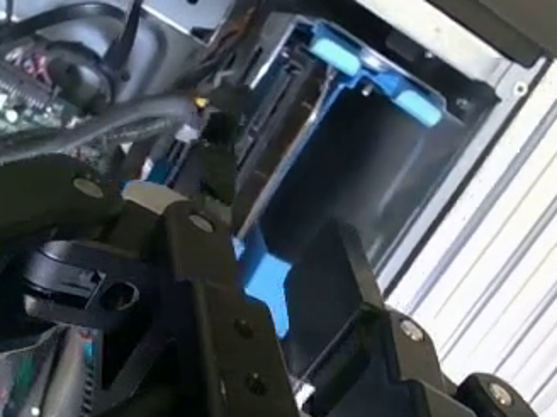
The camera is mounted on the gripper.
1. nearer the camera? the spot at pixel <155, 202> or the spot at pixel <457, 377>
The spot at pixel <155, 202>.
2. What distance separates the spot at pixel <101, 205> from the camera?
0.103 m.
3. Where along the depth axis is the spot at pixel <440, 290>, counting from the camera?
0.428 m.
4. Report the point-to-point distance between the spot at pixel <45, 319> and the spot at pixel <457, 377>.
0.396 m.
